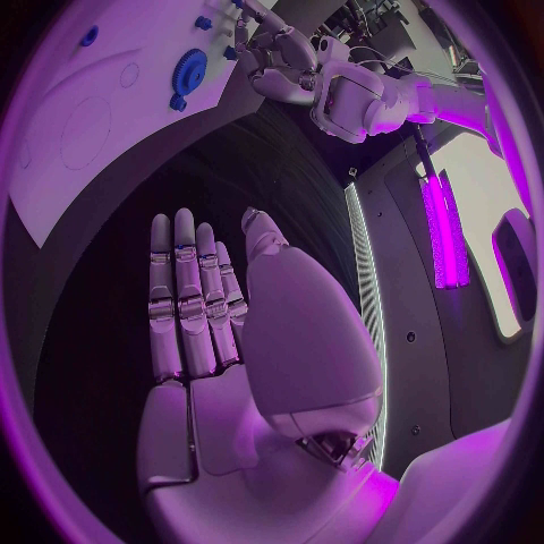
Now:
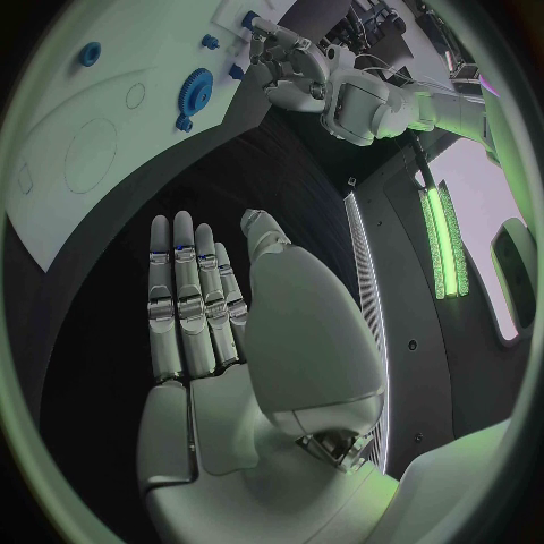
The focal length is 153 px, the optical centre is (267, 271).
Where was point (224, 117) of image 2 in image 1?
[220, 99]
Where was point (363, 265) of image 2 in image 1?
[362, 258]
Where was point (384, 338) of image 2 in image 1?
[383, 331]
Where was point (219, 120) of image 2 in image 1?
[214, 102]
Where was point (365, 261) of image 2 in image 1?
[365, 253]
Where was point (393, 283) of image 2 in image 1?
[393, 275]
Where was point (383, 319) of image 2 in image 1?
[382, 310]
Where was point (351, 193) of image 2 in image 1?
[352, 183]
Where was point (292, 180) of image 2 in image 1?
[292, 168]
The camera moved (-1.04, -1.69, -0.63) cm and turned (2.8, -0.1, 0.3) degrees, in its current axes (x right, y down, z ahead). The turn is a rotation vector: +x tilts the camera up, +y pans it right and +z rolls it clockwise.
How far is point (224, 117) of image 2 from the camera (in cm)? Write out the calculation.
Same point in image 1: (220, 99)
Lens distortion: too large to triangulate
Estimated depth ≈ 29.0 cm
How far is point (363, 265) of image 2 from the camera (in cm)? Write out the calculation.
Same point in image 1: (362, 258)
Lens distortion: too large to triangulate
Estimated depth ≈ 164.5 cm
